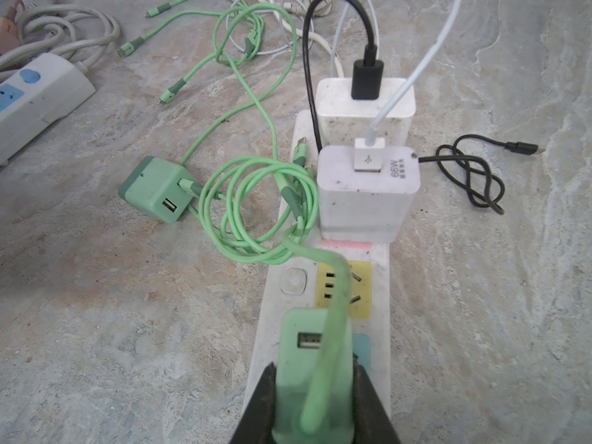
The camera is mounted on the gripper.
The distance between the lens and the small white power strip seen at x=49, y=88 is 0.252 meters.
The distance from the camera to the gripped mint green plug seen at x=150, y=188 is 0.189 meters.
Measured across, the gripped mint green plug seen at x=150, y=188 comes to 0.049 meters.
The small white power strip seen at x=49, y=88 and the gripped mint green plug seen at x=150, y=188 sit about 0.190 meters from each other.
